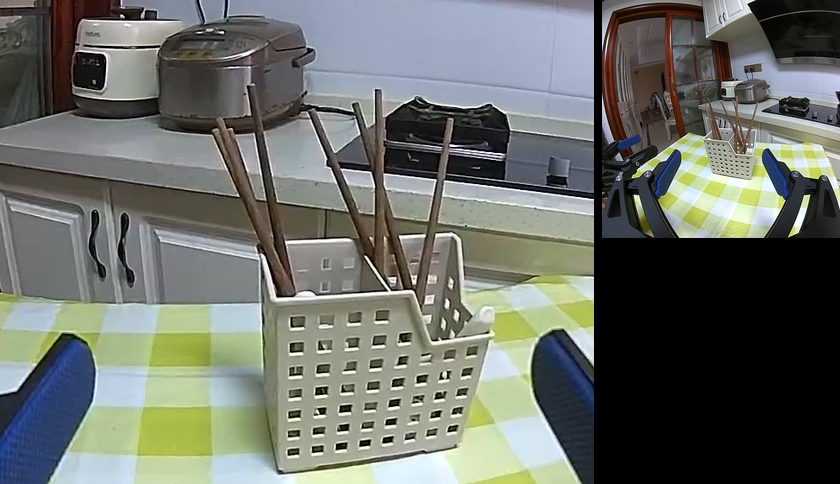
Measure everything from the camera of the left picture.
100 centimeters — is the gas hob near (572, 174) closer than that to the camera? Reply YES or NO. YES
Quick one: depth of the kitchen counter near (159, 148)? 87.3 centimeters
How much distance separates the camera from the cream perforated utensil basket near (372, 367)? 32.9 centimeters
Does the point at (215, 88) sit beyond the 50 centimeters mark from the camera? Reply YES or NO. YES
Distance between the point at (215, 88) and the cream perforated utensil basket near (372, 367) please 74.5 centimeters
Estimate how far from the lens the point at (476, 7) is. 108.0 centimeters
